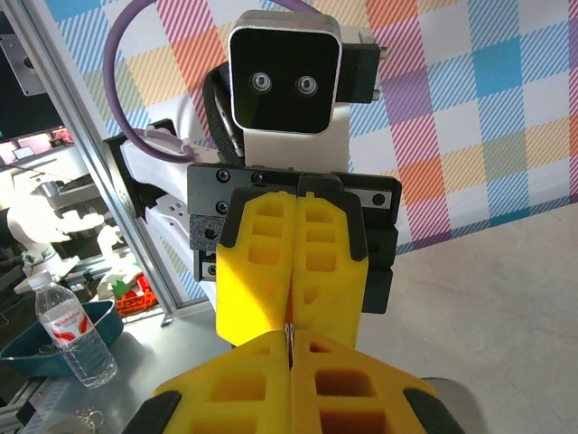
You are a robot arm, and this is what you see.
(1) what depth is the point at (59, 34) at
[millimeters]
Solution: 617 mm
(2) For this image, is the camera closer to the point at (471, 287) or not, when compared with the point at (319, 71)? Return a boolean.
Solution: false
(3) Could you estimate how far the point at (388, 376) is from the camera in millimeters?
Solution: 67 mm
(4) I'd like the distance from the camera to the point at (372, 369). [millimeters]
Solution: 70 mm
